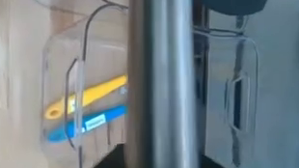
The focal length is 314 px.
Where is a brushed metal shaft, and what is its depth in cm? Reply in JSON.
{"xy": [159, 53], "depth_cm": 7.6}
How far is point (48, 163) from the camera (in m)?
0.349
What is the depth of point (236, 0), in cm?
36.4
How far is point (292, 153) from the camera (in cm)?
251.1
